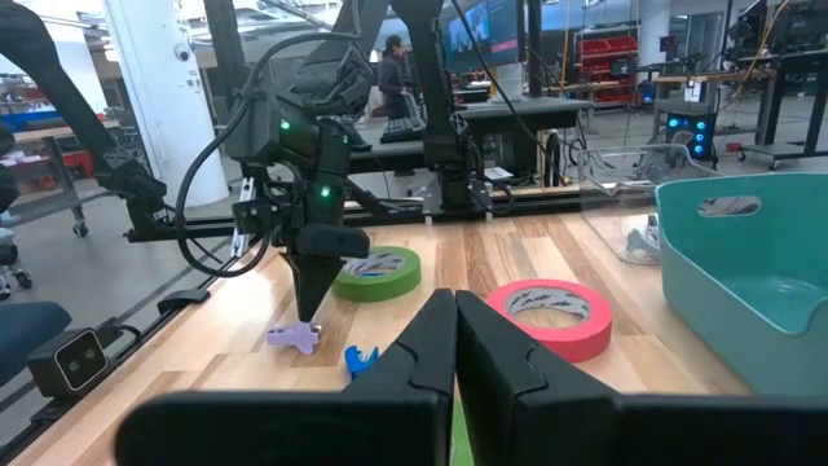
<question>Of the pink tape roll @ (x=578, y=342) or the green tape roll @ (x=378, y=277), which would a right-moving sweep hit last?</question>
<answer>the pink tape roll</answer>
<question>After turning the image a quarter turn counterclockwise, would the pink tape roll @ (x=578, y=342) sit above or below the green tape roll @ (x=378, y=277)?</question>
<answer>above</answer>
